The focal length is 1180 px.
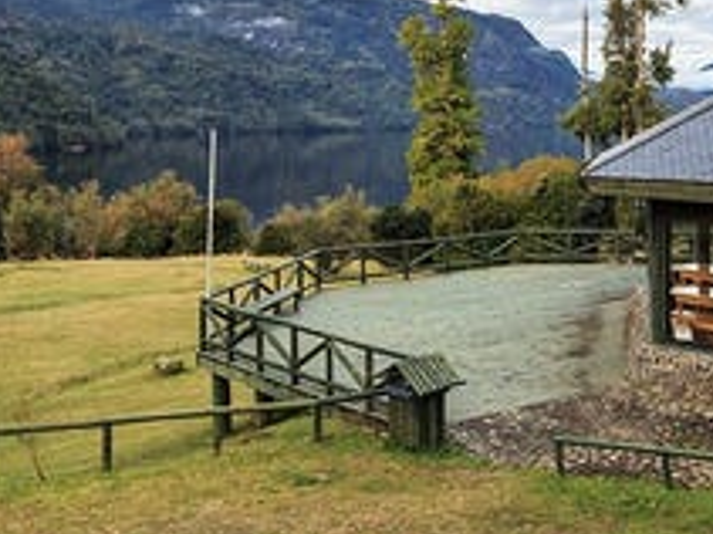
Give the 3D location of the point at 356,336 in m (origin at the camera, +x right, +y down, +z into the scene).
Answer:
(0.07, 1.20, 21.29)

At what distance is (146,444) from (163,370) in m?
5.95

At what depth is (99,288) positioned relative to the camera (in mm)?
40892

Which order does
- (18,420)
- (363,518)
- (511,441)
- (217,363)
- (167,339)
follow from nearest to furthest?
(363,518) < (511,441) < (217,363) < (18,420) < (167,339)

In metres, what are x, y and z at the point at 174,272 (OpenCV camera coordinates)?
(-6.05, 0.12, 43.71)

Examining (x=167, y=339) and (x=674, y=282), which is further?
(x=167, y=339)

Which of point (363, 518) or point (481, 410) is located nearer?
point (363, 518)

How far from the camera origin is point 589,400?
16284 mm

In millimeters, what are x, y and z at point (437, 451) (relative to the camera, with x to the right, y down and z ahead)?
(1013, 2224, 14571)

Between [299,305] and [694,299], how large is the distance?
35.5 feet

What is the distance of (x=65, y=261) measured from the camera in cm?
5145

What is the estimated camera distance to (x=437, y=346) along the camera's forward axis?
2022cm

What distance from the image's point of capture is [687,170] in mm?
15250

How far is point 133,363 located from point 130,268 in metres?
18.4

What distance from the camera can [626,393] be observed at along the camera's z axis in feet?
53.8

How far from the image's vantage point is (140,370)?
88.7ft

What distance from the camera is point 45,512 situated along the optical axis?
13591mm

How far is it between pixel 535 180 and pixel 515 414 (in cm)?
3257

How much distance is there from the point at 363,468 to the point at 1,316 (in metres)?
24.7

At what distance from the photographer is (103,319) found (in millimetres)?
34026

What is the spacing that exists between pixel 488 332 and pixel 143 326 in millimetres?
13514

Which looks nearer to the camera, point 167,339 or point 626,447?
point 626,447

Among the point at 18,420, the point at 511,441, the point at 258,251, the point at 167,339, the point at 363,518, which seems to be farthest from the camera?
the point at 258,251
